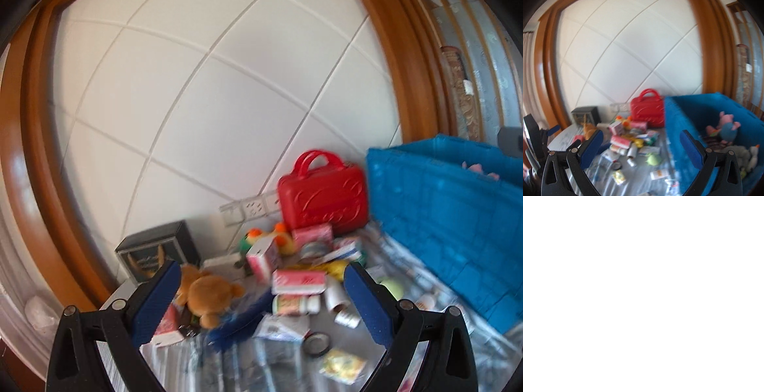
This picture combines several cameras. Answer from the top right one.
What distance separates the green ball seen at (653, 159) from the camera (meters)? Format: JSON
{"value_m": 0.411}
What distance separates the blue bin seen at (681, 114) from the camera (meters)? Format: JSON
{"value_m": 0.302}
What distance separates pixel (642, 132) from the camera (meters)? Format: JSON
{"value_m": 0.630}
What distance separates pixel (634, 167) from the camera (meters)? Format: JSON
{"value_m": 0.417}
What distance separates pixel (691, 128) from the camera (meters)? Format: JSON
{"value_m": 0.227}
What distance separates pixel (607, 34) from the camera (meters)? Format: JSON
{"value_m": 0.593}
